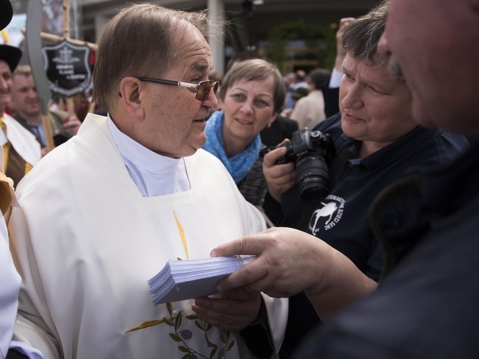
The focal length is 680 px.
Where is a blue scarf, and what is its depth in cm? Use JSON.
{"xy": [219, 150], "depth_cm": 190.7}
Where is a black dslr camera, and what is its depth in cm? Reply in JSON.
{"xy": [310, 162], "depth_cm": 136.9}
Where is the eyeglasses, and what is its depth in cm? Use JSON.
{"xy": [199, 87], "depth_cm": 128.1}
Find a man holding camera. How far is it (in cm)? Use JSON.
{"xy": [355, 162], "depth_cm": 129.7}
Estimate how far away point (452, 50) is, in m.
0.751
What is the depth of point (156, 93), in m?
1.271
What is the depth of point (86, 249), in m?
1.163
